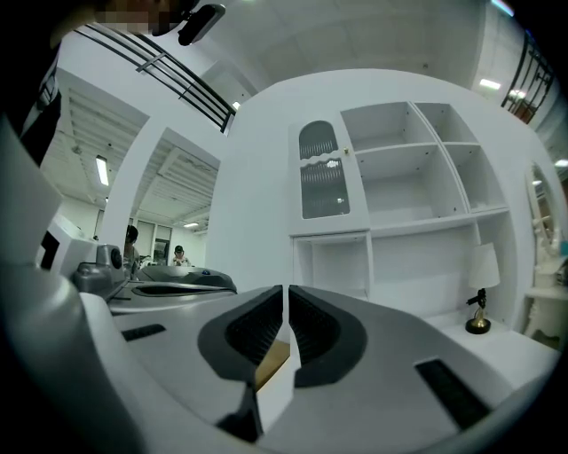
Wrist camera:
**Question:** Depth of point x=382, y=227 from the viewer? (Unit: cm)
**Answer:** 39.8 cm

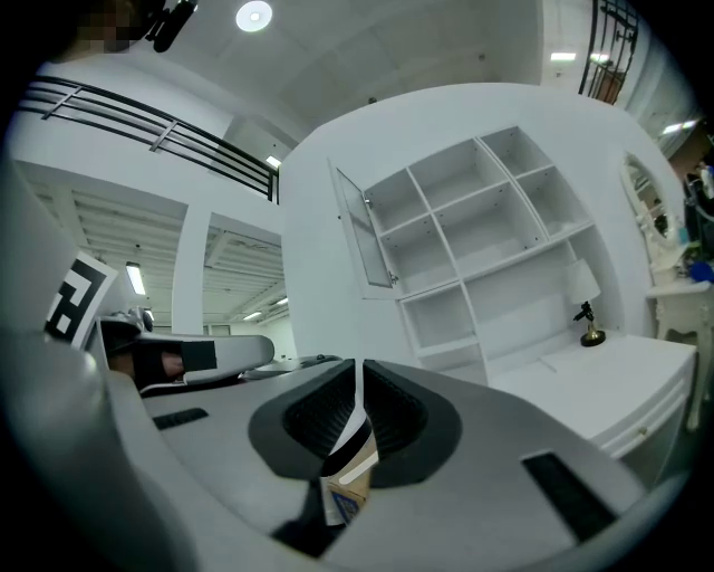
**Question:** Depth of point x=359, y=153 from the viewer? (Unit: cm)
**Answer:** 133.5 cm

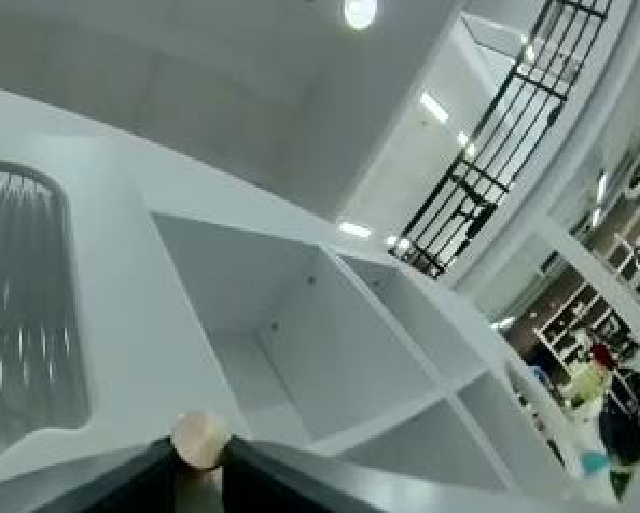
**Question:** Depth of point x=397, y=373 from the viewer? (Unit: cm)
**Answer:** 48.9 cm

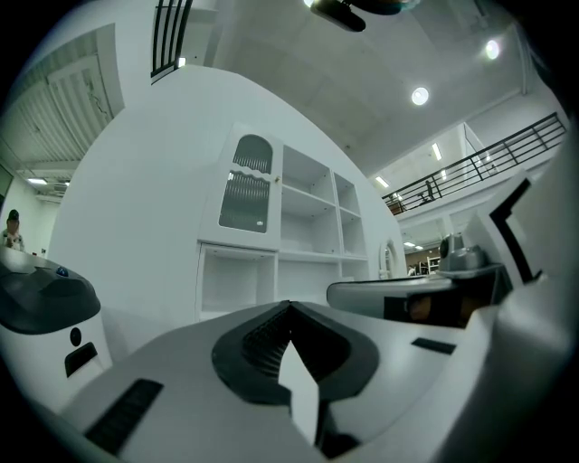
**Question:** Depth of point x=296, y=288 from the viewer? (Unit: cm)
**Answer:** 81.1 cm

